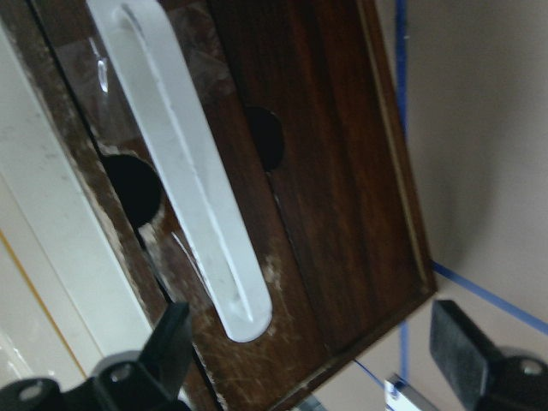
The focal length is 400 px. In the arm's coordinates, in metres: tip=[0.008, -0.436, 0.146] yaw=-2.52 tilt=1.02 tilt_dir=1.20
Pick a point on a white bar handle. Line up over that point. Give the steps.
White bar handle: at (134, 27)
Going straight down, the gripper lands at: (522, 166)
Error right in the picture ≈ -0.105 m
Error up in the picture ≈ 0.084 m
Picture right, in the arm's axes = (cos(yaw), sin(yaw)) = (cos(-2.52), sin(-2.52)) = (-0.813, -0.582)
Picture up, in the arm's axes = (-sin(yaw), cos(yaw)) = (0.582, -0.813)
Move = error right * picture right + error up * picture up = -0.105 * (-0.813, -0.582) + 0.084 * (0.582, -0.813) = (0.134, -0.007) m
New position = tip + move = (0.008, -0.436) + (0.134, -0.007) = (0.142, -0.443) m
Distance to move = sqrt(0.134^2 + (-0.007)^2) = 0.134 m
Lined up before moving (within 0.02 m)? 0.134 >= 0.02, so no
